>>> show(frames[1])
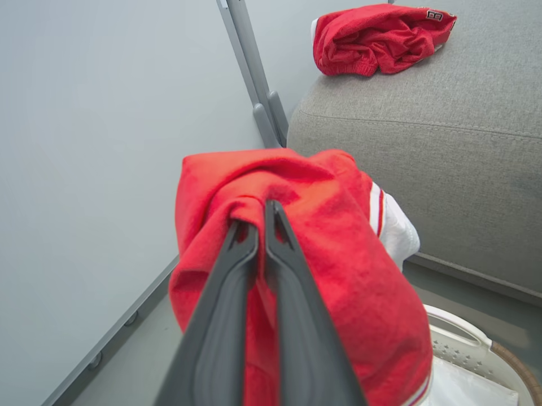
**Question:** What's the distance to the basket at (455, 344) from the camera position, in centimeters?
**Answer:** 35.7 centimetres.

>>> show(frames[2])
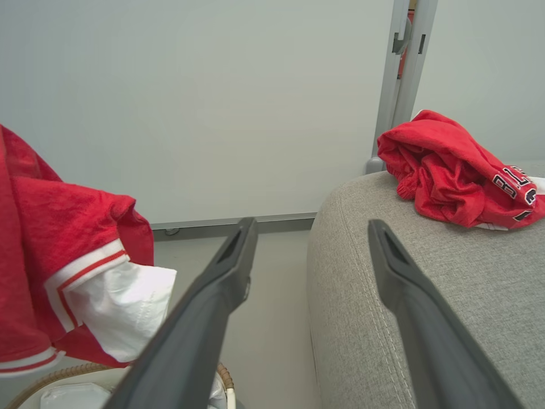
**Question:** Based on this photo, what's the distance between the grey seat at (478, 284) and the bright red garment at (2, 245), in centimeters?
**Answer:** 33.6 centimetres.

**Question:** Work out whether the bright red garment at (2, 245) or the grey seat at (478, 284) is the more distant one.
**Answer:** The grey seat.

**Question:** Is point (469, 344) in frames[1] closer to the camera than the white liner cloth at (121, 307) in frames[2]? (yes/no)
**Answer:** No.

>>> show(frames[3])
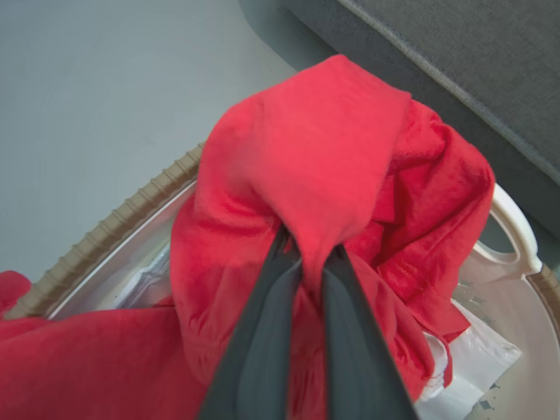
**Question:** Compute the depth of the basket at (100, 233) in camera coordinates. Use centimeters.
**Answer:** 12.0 centimetres.

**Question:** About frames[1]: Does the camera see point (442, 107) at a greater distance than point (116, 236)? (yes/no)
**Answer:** No.

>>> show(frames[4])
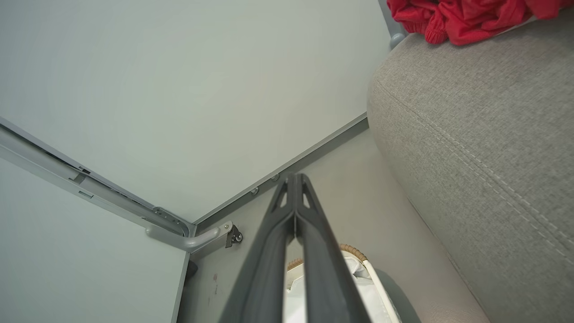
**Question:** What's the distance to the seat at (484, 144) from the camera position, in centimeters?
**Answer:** 17.7 centimetres.

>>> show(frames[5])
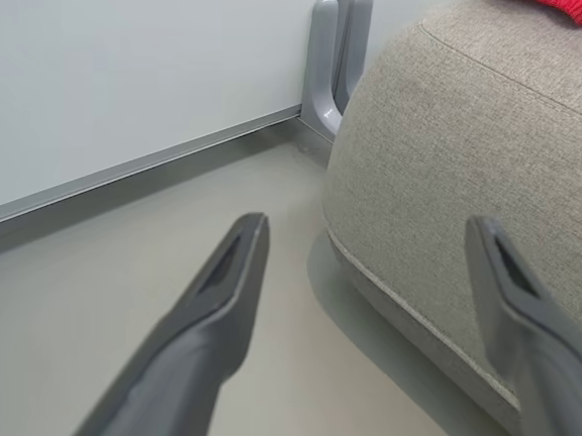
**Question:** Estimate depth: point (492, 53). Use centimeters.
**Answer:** 32.9 centimetres.

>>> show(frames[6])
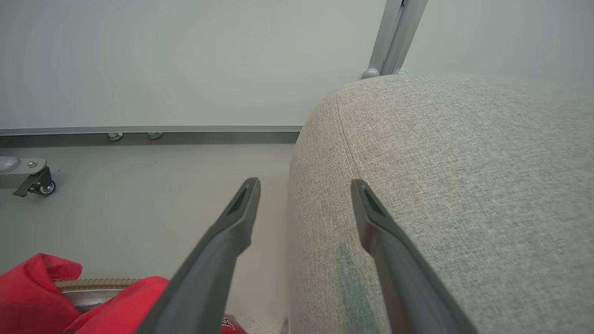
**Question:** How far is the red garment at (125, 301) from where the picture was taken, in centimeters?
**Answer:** 22.8 centimetres.

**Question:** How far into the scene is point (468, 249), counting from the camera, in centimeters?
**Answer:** 11.1 centimetres.

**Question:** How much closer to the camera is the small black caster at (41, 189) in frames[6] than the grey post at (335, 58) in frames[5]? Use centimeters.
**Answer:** 23.2 centimetres.

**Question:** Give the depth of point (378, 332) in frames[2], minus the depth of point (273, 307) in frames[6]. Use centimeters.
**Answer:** -15.6 centimetres.

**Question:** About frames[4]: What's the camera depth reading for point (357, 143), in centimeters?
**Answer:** 73.9 centimetres.

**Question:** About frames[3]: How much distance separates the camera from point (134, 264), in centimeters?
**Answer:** 14.4 centimetres.

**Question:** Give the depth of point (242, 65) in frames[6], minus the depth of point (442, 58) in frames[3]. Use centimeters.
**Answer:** 27.7 centimetres.

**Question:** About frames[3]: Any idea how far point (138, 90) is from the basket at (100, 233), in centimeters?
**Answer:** 24.2 centimetres.

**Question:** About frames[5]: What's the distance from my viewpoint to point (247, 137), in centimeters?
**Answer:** 76.9 centimetres.

